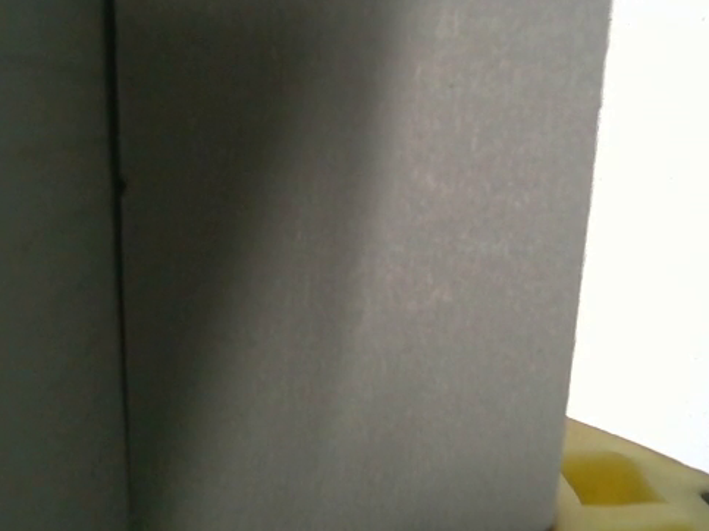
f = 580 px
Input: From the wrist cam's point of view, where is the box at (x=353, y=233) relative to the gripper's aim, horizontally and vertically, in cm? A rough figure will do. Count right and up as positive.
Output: 0, 5
